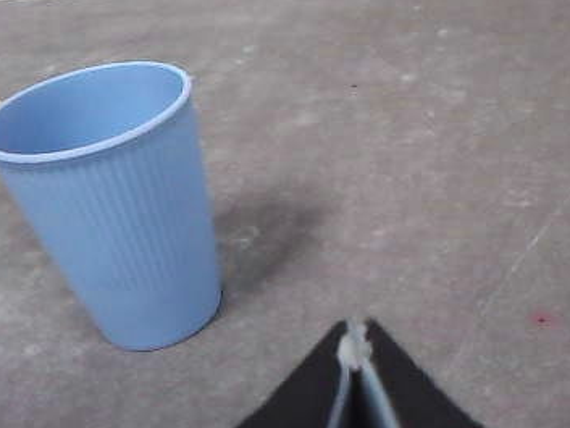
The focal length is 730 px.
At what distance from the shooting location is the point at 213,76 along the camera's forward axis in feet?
1.925

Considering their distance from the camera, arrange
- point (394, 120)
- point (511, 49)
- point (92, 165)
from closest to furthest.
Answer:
point (92, 165) → point (394, 120) → point (511, 49)

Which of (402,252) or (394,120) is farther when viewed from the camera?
(394,120)

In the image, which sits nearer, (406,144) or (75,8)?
(406,144)

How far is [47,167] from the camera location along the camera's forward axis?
0.257 m

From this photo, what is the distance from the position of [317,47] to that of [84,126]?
0.307 m

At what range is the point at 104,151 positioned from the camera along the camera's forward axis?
26.1 centimetres

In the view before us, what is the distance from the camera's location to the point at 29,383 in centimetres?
32.9

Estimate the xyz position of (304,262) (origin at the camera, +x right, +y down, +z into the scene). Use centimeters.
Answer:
(1.0, 2.4, 36.2)

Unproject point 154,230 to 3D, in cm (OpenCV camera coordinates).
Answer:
(-5.0, 0.6, 28.9)

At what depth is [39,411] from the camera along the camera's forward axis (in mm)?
314

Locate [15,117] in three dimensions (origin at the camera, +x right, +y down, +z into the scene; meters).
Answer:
(-0.110, -0.040, 0.313)

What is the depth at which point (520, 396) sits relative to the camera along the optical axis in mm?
267

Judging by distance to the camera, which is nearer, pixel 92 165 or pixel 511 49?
pixel 92 165

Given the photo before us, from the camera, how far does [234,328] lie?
33.2cm

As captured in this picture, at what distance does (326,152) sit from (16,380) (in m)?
0.215

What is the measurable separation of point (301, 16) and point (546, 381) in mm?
477

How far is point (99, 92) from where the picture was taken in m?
0.325

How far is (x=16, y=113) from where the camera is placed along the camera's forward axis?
0.314 metres

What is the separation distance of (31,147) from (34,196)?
0.059 meters

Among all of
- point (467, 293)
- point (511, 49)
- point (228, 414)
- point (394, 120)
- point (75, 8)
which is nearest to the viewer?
point (228, 414)

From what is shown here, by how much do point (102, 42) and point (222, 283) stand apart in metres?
0.418

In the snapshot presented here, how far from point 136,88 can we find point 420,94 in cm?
23.6
